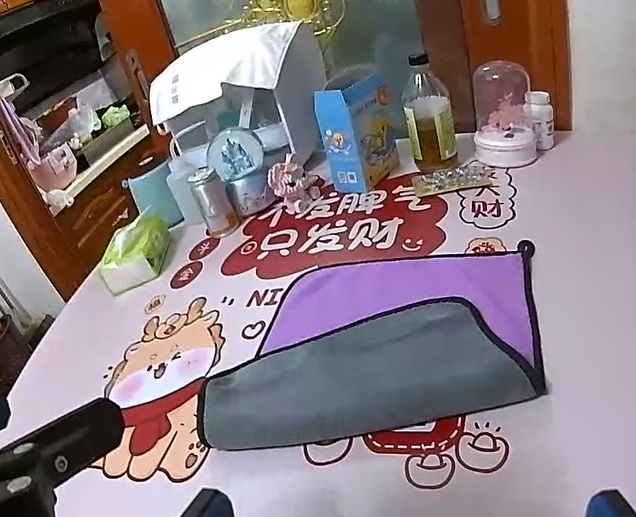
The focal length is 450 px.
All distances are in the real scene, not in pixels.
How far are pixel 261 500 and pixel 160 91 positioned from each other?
2.505 feet

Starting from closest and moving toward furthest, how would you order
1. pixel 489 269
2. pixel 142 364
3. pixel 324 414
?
pixel 324 414 < pixel 489 269 < pixel 142 364

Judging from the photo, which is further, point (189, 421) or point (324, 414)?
point (189, 421)

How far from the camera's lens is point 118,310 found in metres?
0.681

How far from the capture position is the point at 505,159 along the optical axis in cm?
67.3

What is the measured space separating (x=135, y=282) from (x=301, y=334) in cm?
38.0

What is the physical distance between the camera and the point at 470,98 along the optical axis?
2.760ft

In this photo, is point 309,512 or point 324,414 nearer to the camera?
point 309,512

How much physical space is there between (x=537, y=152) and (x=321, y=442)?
61.9 cm

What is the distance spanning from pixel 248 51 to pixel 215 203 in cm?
27.4

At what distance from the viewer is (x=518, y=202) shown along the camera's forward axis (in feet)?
1.913

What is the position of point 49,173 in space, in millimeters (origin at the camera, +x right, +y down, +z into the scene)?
(-1054, -389, 1504)

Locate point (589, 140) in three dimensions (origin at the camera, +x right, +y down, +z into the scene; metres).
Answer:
(0.484, -0.250, 0.707)

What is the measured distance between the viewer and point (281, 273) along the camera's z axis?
60.3cm

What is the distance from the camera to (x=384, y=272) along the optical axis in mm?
527

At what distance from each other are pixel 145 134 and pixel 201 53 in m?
1.377

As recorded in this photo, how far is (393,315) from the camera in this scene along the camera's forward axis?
454mm

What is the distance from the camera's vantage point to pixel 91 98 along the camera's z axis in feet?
7.584

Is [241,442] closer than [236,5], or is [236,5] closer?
[241,442]

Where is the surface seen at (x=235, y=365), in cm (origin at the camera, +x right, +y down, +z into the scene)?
(-9.4, 11.5, 48.3)

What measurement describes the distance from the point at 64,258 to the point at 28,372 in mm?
969

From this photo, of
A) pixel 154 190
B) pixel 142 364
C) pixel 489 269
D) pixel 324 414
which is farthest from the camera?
pixel 154 190

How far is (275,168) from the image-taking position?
701mm
